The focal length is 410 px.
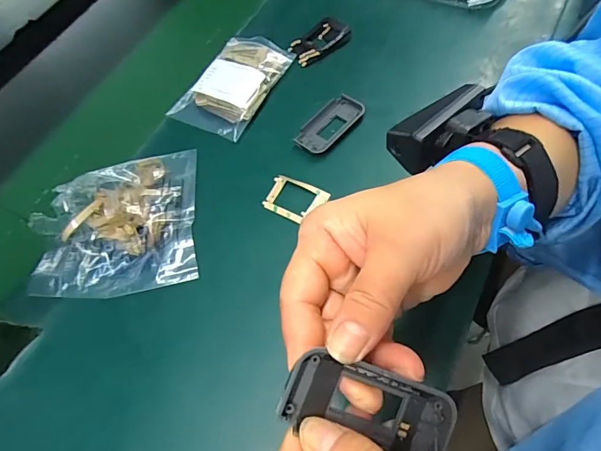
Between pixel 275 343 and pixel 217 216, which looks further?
pixel 217 216

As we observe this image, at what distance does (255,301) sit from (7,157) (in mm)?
447

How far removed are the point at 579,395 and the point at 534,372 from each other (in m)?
0.04

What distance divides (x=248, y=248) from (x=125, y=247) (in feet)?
0.36

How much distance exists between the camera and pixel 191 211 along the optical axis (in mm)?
378

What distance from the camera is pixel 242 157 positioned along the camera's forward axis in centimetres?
40.6

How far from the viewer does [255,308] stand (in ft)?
1.10

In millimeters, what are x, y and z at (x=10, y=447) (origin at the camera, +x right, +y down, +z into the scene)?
(-215, 165, 311)

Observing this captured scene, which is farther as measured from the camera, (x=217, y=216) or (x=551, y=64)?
(x=217, y=216)

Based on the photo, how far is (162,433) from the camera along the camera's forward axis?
0.962ft

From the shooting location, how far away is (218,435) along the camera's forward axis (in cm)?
29.0

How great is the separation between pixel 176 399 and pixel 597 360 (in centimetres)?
31.5

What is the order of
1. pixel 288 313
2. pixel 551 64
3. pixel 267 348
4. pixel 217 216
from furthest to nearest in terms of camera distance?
pixel 217 216 → pixel 267 348 → pixel 551 64 → pixel 288 313

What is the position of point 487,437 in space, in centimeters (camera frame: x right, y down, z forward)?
(19.4, 21.9, 41.7)

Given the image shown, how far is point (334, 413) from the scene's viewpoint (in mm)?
178

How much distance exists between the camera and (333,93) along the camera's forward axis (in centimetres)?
43.1

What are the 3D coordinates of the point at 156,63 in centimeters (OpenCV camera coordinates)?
(-18.3, -20.7, 52.9)

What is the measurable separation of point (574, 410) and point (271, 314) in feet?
0.81

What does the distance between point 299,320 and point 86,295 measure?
244 mm

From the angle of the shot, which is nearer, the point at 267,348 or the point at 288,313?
the point at 288,313

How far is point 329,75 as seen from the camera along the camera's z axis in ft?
1.48

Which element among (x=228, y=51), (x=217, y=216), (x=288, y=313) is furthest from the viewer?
(x=228, y=51)

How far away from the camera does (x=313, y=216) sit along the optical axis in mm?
206
